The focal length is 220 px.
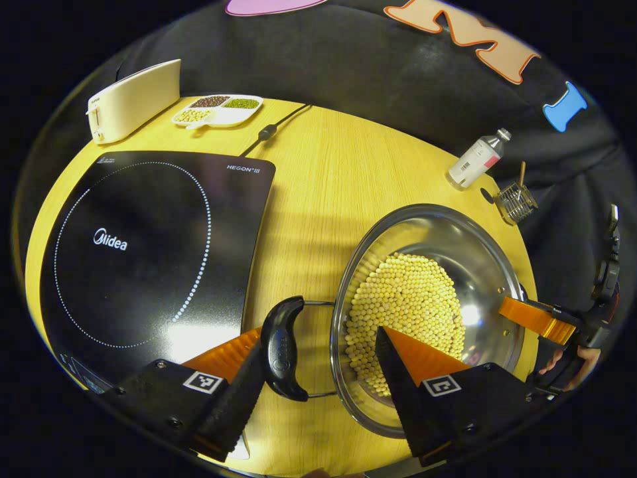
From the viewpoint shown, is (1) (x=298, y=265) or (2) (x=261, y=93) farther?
(2) (x=261, y=93)

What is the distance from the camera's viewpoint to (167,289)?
12.0 cm

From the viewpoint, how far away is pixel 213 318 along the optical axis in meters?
0.122

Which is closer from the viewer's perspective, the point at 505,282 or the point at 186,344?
the point at 186,344

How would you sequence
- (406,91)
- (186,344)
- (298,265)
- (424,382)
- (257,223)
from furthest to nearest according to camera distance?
(406,91) → (298,265) → (257,223) → (186,344) → (424,382)

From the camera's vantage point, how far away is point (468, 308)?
0.202 meters

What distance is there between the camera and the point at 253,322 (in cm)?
16.8

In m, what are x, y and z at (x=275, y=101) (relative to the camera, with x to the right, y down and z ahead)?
(-0.099, -0.340, 0.364)

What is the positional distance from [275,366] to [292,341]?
0.020m

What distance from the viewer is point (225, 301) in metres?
0.130

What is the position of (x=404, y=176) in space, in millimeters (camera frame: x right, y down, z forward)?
(146, -123, 329)

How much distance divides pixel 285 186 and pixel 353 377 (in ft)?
0.810

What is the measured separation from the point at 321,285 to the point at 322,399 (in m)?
0.130

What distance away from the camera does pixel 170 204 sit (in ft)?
0.496

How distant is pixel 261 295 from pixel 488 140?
44.6 cm

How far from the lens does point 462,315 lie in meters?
0.201

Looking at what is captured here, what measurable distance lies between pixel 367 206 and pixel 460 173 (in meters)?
0.246

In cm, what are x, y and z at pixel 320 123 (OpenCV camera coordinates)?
(0.2, -25.3, 35.3)

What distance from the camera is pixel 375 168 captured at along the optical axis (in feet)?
1.044

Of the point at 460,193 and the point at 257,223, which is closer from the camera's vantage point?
the point at 257,223

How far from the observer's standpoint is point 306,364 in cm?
15.7

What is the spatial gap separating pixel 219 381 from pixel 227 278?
3.44 inches

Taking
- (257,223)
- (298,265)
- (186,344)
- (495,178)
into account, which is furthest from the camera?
(495,178)
